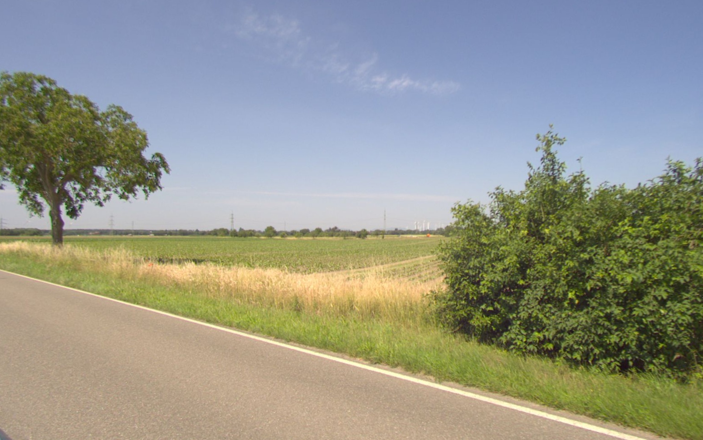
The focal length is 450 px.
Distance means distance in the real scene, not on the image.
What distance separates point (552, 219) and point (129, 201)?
30.7 m

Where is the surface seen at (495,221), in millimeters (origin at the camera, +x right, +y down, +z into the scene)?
(1965, 16, 6145)

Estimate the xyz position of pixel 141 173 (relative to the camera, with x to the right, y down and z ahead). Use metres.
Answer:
(-13.18, -2.82, 28.71)

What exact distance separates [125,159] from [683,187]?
109 ft

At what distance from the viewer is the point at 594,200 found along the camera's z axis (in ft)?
18.3

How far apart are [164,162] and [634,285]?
30077mm

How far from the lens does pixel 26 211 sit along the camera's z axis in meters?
31.7

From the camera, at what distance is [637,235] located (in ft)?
17.0

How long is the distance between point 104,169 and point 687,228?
31548 mm

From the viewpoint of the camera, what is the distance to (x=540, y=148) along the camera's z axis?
543cm

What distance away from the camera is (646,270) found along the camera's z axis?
4653 millimetres

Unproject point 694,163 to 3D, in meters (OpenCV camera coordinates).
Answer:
(4.13, -0.66, 5.36)

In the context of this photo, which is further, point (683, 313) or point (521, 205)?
point (521, 205)

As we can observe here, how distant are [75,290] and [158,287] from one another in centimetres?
208

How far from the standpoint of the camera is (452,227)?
282 inches

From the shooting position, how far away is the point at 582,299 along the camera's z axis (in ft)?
16.8

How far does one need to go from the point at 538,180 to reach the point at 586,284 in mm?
1667

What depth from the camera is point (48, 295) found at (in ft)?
37.6

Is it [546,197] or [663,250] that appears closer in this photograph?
[663,250]

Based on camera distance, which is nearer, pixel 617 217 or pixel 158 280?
pixel 617 217

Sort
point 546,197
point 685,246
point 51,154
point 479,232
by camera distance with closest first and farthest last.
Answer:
point 685,246 < point 546,197 < point 479,232 < point 51,154

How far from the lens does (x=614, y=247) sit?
5.08m

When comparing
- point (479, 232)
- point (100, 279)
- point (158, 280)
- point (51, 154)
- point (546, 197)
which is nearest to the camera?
point (546, 197)
